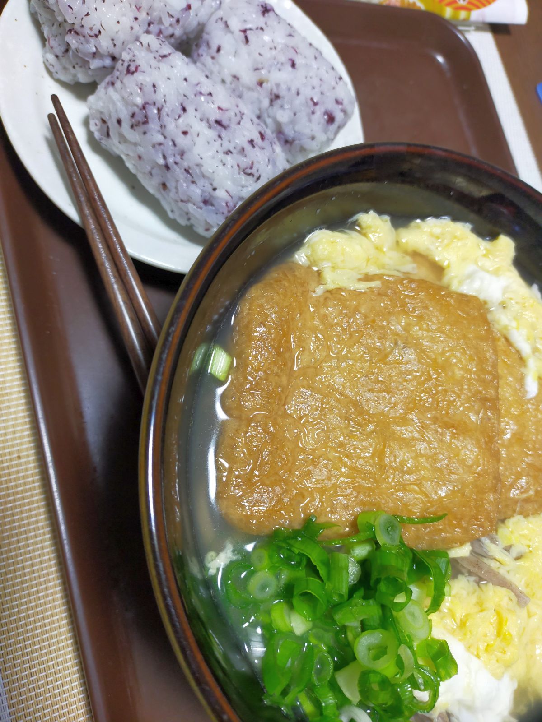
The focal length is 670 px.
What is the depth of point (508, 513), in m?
0.274
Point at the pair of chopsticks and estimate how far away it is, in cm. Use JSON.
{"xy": [108, 251], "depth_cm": 27.1}
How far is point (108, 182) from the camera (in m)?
0.309
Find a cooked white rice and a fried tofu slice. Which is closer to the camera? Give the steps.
Cooked white rice: pixel (182, 134), depth ≈ 28.4 cm
Fried tofu slice: pixel (360, 409), depth ≈ 25.5 cm
Depths: 25.5 < 28.4
Closer to the camera: fried tofu slice
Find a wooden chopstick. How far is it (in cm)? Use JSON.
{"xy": [108, 266], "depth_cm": 26.6}
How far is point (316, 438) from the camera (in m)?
0.250
